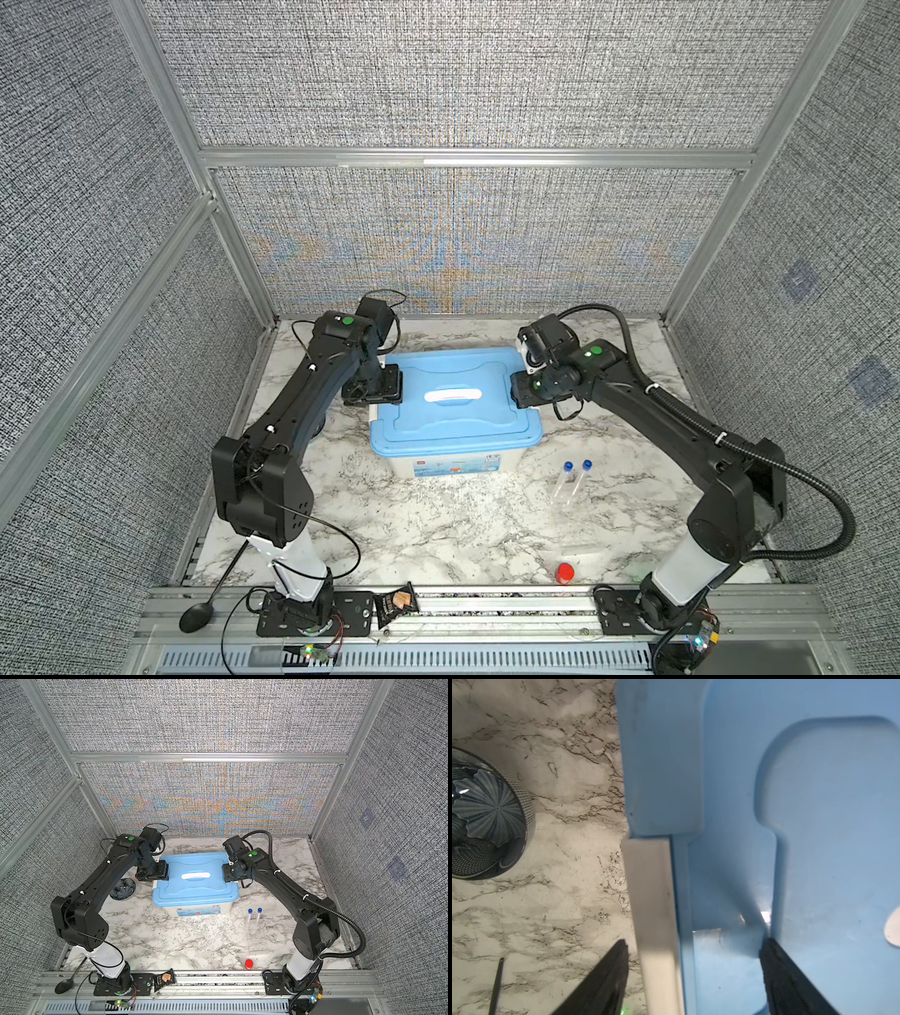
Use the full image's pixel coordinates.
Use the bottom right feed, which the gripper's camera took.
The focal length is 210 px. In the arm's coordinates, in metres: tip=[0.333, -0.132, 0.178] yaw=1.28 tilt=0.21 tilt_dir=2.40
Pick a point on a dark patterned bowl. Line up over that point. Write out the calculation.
Dark patterned bowl: pixel (457, 810)
Spot straight below the gripper: (678, 835)
Error right in the picture ~ -0.228 m
Error up in the picture ~ 0.038 m
Picture right, in the arm's axes = (cos(yaw), sin(yaw)) = (cos(1.28), sin(1.28)) = (0.287, 0.958)
Picture up, in the arm's axes = (-sin(yaw), cos(yaw)) = (-0.958, 0.287)
Move = error right * picture right + error up * picture up = -0.228 * (0.287, 0.958) + 0.038 * (-0.958, 0.287) = (-0.102, -0.208) m
New position = tip + move = (0.333, -0.132) + (-0.102, -0.208) = (0.231, -0.340) m
Distance to move = sqrt((-0.102)**2 + (-0.208)**2) = 0.232 m
Lined up to begin with (within 0.02 m)? 0.232 >= 0.02, so no
